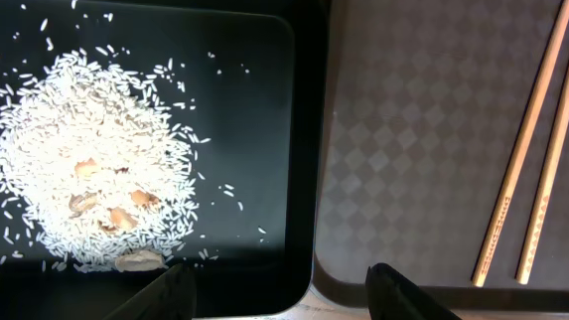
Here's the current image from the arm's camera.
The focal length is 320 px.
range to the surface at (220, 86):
0.199 m
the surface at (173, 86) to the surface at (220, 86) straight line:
0.028 m
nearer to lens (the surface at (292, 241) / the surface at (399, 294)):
the surface at (399, 294)
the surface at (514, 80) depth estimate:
0.231 m
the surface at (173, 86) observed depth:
0.194 m
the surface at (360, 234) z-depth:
0.231 m
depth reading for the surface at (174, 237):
0.209 m
